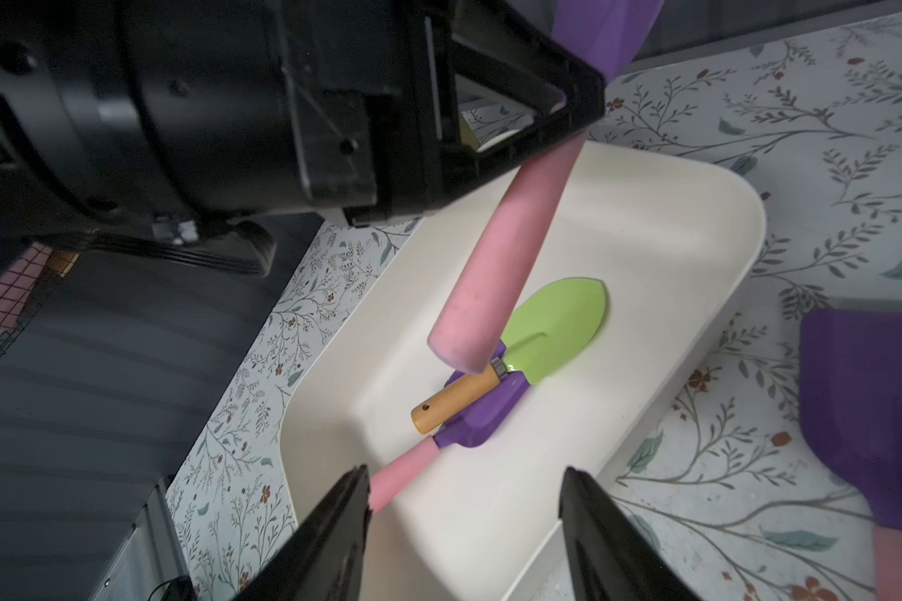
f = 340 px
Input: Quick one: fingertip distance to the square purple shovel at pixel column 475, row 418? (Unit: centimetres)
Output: Roughly 18.7 centimetres
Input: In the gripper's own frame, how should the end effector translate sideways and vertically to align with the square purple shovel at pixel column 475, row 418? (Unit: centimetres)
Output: 0.4 centimetres to the right, 11.9 centimetres down
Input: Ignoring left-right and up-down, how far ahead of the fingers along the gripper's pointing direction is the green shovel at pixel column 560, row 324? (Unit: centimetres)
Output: Roughly 18.8 centimetres
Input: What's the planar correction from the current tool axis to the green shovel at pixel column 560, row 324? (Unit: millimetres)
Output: 76 millimetres to the right, 62 millimetres down
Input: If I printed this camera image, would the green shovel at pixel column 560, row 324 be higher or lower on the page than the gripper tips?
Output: Higher
